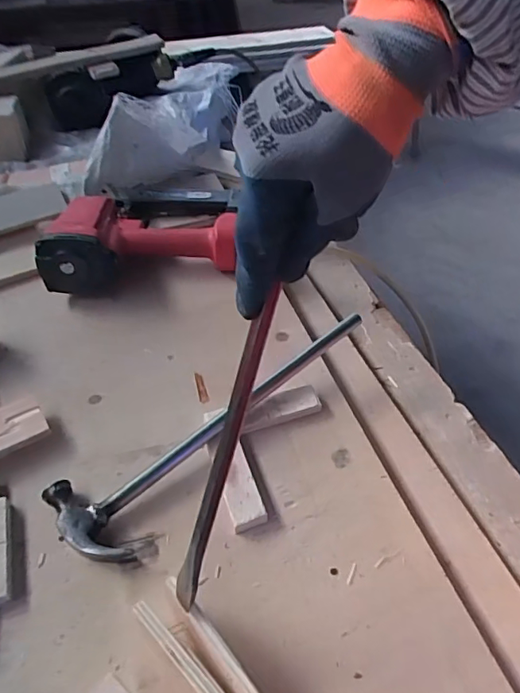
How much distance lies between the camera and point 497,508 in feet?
1.686

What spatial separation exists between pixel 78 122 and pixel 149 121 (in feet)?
0.865

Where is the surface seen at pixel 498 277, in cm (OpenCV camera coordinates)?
(84.2, -24.2, 183.9)

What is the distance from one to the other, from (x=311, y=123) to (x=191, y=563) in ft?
0.915

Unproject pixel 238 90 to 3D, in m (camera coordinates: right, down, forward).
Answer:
(-0.042, -0.509, 1.038)

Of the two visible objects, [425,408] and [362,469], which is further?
[425,408]

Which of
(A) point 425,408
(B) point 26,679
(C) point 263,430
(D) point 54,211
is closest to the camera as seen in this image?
(B) point 26,679

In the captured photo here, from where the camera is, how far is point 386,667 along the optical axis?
1.271 ft

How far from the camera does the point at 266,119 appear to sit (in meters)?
0.245

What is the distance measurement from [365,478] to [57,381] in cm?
34.4

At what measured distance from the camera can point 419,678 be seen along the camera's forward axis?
0.383m

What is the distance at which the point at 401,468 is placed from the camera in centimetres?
52.4

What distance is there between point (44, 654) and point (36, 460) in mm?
175

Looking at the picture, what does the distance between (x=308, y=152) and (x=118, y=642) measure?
1.240ft

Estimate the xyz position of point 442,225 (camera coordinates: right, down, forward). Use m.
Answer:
(0.705, -0.469, 2.016)

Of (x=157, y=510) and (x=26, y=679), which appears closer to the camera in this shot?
(x=26, y=679)

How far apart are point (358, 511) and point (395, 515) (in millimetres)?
34

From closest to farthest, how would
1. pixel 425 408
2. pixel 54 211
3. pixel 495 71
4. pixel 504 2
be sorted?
pixel 504 2 → pixel 495 71 → pixel 425 408 → pixel 54 211

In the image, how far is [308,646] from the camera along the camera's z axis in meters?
0.398

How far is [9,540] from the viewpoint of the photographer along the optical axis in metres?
0.445

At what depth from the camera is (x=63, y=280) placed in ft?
2.102

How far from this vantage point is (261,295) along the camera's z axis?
0.290 metres
